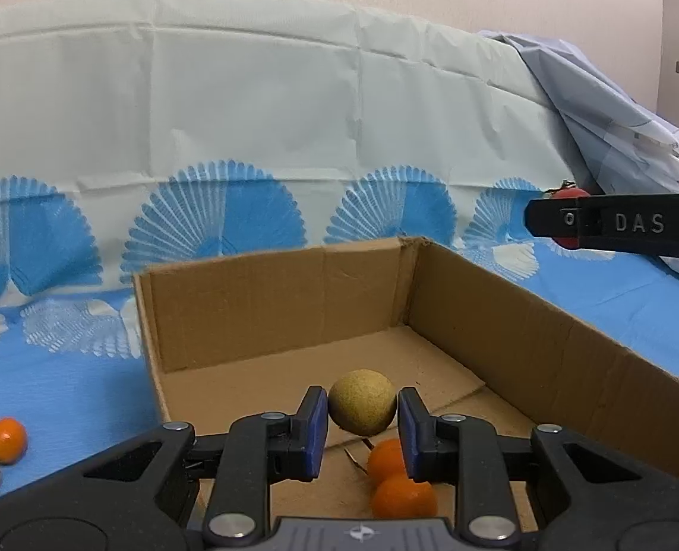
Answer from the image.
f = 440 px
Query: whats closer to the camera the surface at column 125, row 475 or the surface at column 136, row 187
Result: the surface at column 125, row 475
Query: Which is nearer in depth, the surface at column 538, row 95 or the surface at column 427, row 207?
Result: the surface at column 427, row 207
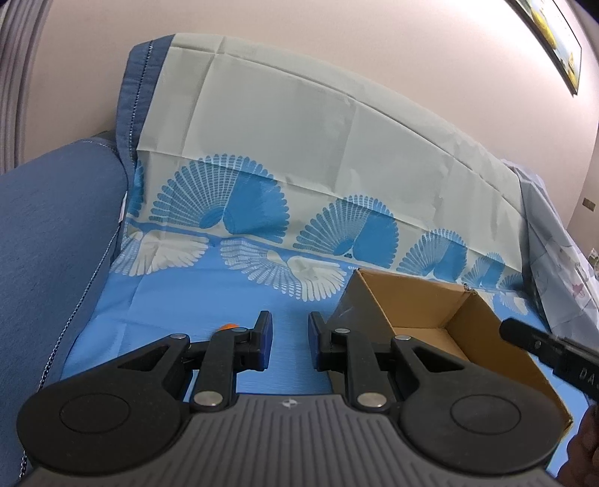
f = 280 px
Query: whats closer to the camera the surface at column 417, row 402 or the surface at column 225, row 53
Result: the surface at column 417, row 402
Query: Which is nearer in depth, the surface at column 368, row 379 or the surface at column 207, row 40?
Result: the surface at column 368, row 379
